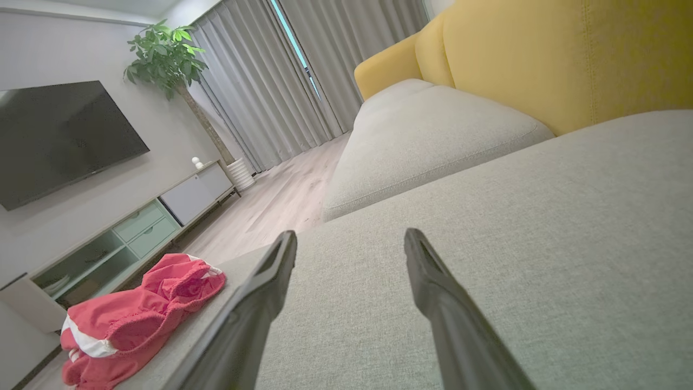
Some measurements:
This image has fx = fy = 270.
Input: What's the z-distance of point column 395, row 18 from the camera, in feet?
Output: Looking through the camera, point column 395, row 18 is about 9.8 feet away.
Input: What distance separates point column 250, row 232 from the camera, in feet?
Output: In this image, the depth of point column 250, row 232 is roughly 6.2 feet.
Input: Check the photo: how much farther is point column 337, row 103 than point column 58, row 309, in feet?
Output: The front-to-back separation from point column 58, row 309 back to point column 337, row 103 is 6.8 feet.
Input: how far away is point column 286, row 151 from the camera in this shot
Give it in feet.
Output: Point column 286, row 151 is at a depth of 12.9 feet.
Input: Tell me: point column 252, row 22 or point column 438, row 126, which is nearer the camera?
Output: From the camera's viewpoint, the closer of point column 252, row 22 and point column 438, row 126 is point column 438, row 126.
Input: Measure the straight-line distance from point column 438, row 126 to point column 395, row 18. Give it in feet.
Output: distance from point column 438, row 126 to point column 395, row 18 is roughly 10.0 feet
